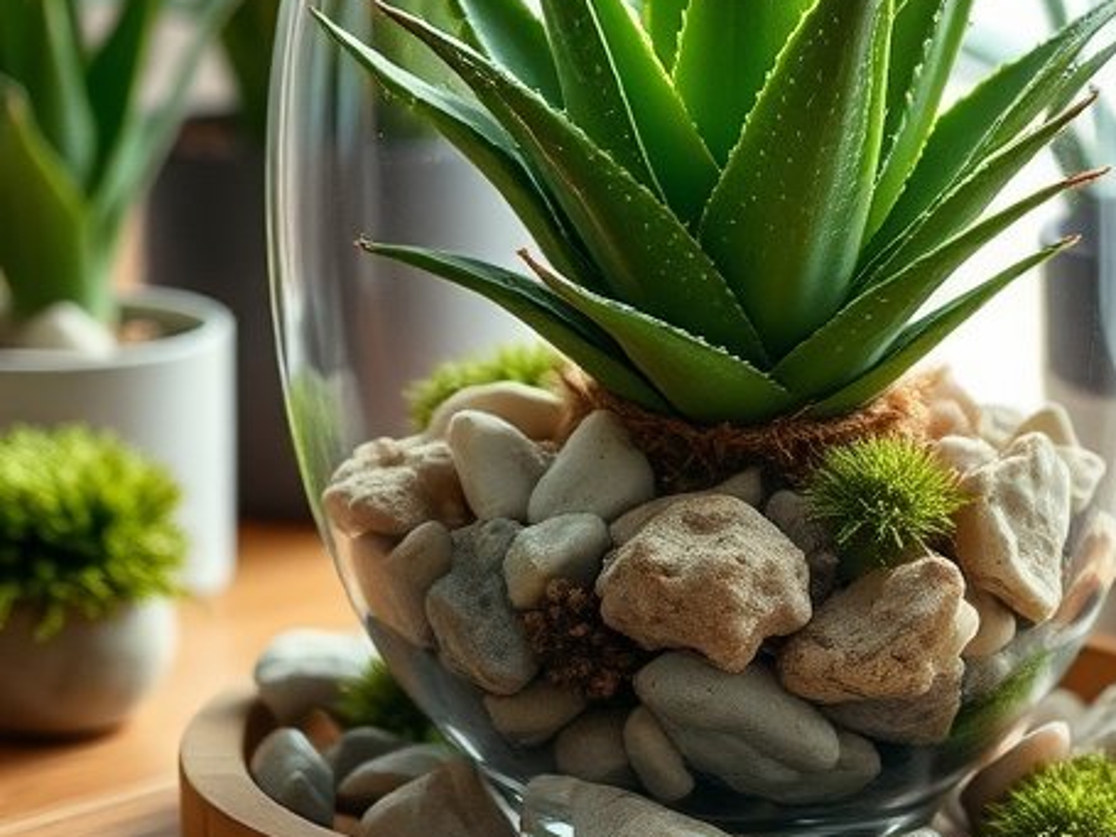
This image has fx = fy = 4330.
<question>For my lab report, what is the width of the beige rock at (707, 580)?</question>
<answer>0.042 m.</answer>
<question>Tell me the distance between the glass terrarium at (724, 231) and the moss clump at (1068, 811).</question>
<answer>0.147 m.</answer>
